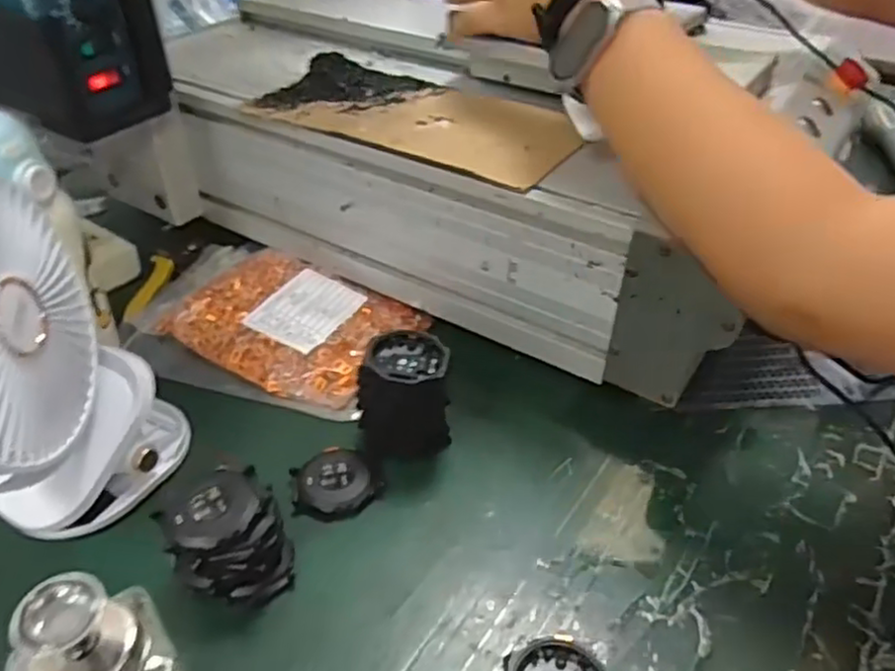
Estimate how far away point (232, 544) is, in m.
0.336
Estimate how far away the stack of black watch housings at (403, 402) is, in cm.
43.6
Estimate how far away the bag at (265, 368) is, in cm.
52.4
